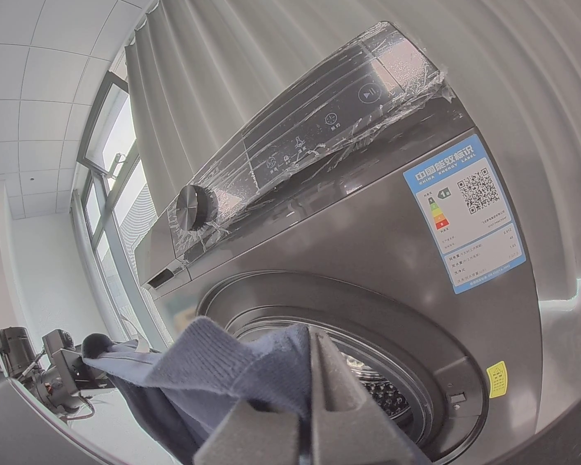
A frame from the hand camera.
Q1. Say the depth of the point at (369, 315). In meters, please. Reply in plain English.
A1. Relative to the camera, the point at (369, 315) sits at a depth of 0.195 m.

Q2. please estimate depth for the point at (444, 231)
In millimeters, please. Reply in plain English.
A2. The distance between the lens and the point at (444, 231) is 142 mm.

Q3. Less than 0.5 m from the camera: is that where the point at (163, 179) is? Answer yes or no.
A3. no

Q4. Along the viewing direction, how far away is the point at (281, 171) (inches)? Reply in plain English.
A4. The camera sees the point at (281, 171) at a depth of 7.4 in.

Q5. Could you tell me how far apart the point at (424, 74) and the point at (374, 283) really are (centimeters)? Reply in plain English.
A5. The point at (424, 74) and the point at (374, 283) are 17.4 cm apart.

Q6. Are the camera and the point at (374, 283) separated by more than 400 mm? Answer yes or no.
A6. no

